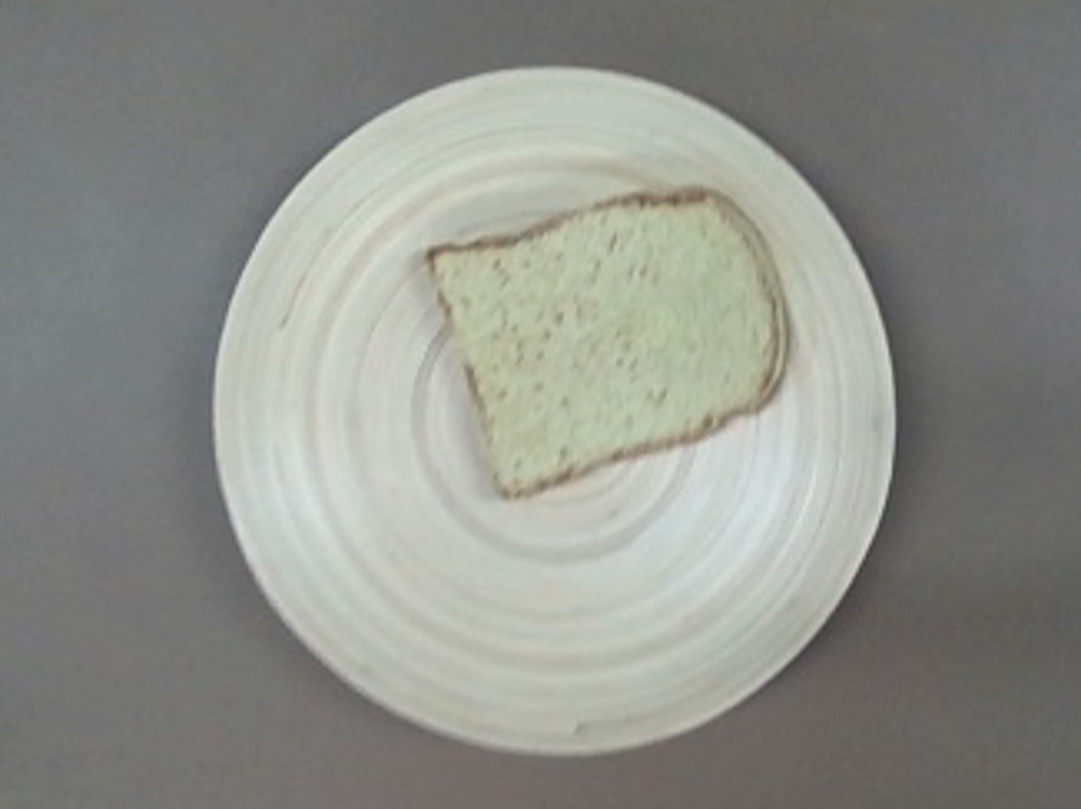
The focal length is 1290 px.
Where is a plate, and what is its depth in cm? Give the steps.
Pixel: (595, 615)
Edges: (213, 411), (893, 411)
Size in pixels = 893 - 213 = 680 px
Physical size ≈ 30.7 cm
Distance = focal length * physical size / size in pixels = 1290 * 30.7 / 680 = 58.2 cm
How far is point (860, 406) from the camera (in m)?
0.576
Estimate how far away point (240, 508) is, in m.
0.591
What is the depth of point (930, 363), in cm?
60.8
